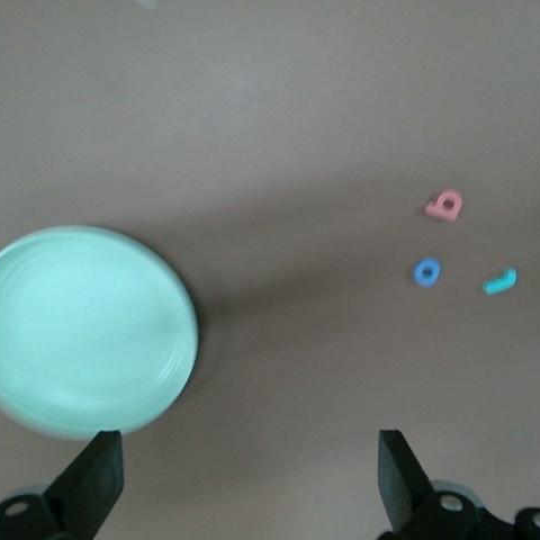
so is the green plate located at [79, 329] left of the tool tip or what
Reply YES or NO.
YES
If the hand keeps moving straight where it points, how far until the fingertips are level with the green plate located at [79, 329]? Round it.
9in.
